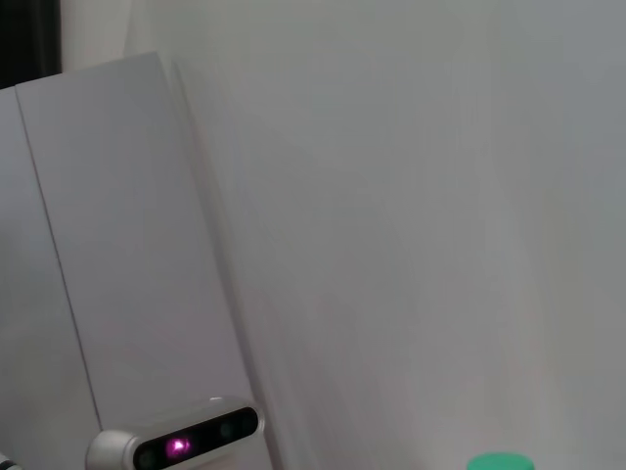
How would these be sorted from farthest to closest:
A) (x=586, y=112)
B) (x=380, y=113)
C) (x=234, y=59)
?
(x=234, y=59) > (x=380, y=113) > (x=586, y=112)

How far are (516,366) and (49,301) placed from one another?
0.906m

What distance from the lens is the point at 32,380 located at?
1.128 meters

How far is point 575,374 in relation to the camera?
21.64 inches

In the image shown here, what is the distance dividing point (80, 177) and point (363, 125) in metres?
0.723

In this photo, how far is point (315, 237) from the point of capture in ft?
2.892

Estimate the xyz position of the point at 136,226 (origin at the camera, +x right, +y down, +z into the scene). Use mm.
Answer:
(-372, -20, 1206)

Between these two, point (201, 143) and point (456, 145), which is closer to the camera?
point (456, 145)

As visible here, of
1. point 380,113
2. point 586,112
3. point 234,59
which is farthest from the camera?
point 234,59

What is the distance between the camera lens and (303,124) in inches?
32.82

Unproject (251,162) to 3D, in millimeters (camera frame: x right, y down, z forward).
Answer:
(-115, -126, 1005)

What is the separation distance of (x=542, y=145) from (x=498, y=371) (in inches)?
9.93

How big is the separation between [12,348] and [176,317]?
304 millimetres

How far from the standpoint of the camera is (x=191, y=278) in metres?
1.212

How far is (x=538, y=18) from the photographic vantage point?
0.483 metres

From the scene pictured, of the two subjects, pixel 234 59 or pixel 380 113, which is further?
pixel 234 59

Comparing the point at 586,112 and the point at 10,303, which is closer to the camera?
the point at 586,112

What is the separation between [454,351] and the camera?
0.685 metres

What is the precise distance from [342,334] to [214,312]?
1.343 ft

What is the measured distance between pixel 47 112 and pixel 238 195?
0.463m

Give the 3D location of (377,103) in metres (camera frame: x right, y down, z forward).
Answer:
(0.066, -0.153, 0.683)

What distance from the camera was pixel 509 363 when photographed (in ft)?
2.026

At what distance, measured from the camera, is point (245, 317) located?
3.957ft
